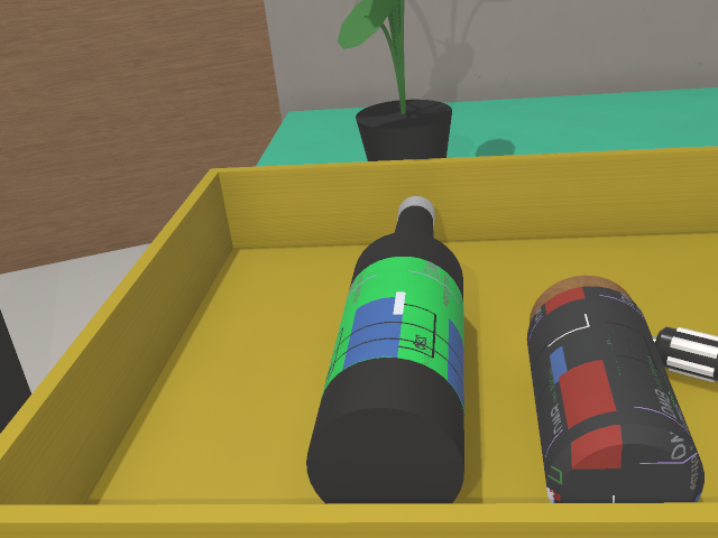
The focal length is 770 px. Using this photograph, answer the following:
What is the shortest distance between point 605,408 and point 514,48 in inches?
29.72

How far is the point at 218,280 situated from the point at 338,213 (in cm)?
11.6

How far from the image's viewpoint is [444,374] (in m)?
0.391

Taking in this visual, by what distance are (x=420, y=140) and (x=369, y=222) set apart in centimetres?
9.8

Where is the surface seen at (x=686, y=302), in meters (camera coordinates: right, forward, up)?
(0.235, 0.543, -0.024)

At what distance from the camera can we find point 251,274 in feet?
2.125

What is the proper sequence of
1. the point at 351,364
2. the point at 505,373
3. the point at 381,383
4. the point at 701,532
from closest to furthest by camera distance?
the point at 701,532 < the point at 381,383 < the point at 351,364 < the point at 505,373

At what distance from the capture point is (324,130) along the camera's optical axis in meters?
0.986

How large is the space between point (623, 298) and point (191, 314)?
0.319 metres

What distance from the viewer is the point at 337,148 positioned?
3.018 feet

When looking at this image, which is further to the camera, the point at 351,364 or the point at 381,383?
the point at 351,364

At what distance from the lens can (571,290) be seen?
1.439ft

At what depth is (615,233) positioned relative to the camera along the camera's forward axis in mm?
646

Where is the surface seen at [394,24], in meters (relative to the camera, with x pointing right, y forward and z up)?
(0.032, 0.689, 0.219)

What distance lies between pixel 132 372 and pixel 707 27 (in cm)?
84.5

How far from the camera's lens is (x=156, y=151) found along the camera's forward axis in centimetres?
283.9

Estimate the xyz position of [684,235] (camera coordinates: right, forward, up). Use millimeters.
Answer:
(273, 632, 28)

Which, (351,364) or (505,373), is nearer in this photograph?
(351,364)

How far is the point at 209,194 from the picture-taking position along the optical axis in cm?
63.8

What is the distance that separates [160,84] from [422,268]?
2.472m

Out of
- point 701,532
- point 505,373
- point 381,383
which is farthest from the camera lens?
point 505,373

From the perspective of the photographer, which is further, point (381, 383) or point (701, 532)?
point (381, 383)

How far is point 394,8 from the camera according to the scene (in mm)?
680
